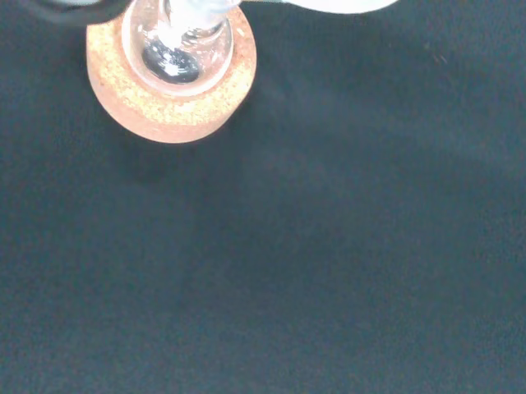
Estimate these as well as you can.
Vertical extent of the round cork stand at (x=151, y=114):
1.2 inches.
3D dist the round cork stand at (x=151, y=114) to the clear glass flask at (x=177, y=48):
1.2 inches.
